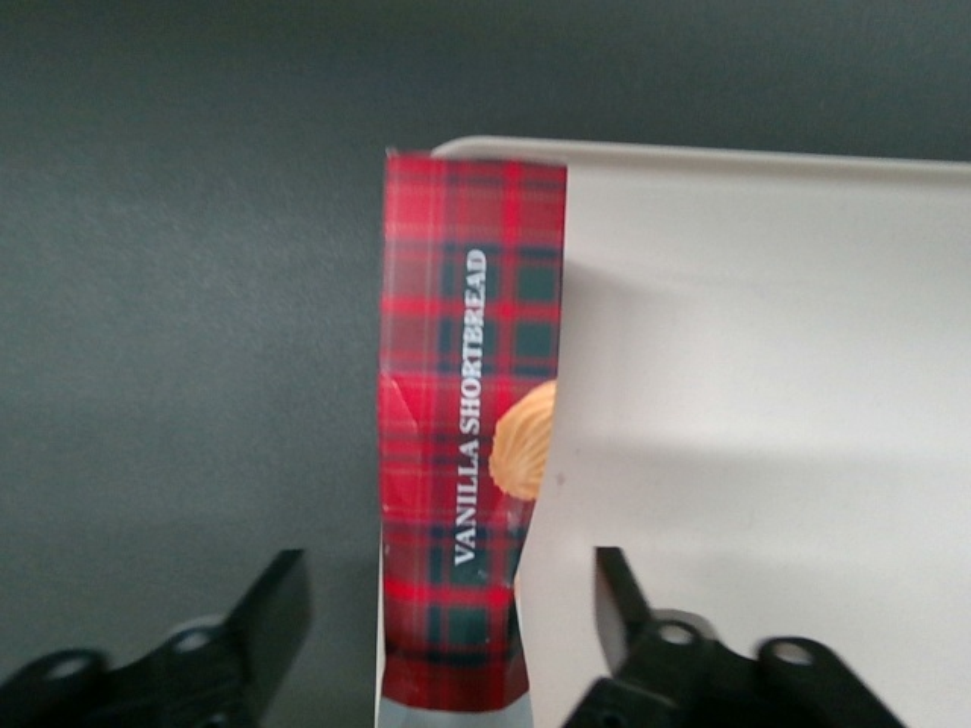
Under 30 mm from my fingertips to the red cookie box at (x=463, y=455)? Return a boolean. false
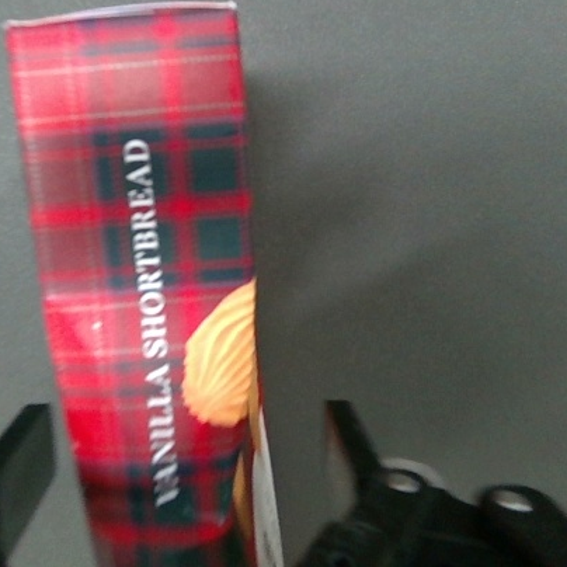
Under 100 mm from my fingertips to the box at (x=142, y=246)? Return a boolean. true
